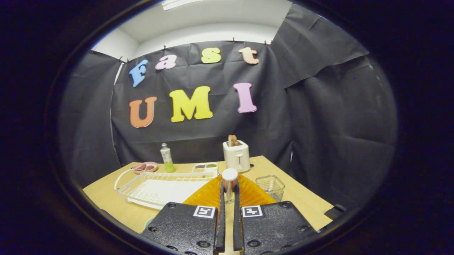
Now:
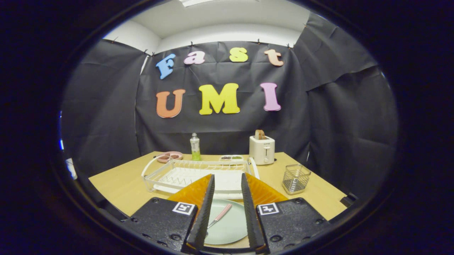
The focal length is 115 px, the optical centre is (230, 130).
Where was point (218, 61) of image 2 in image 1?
[189, 63]
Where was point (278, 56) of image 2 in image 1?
[253, 54]
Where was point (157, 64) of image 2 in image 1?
[130, 71]
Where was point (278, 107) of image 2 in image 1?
[254, 108]
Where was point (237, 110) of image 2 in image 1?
[210, 115]
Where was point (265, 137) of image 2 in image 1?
[238, 143]
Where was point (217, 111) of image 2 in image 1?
[189, 117]
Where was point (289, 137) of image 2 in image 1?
[268, 139]
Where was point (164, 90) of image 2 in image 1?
[137, 98]
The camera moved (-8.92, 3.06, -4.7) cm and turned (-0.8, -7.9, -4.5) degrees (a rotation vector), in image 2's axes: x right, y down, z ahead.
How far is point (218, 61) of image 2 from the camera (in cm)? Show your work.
Same point in image 1: (189, 63)
Lens distortion: too large to triangulate
Estimated depth ~ 93.3 cm
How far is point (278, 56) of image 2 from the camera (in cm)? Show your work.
Same point in image 1: (253, 54)
Lens distortion: too large to triangulate
Estimated depth ~ 94.6 cm
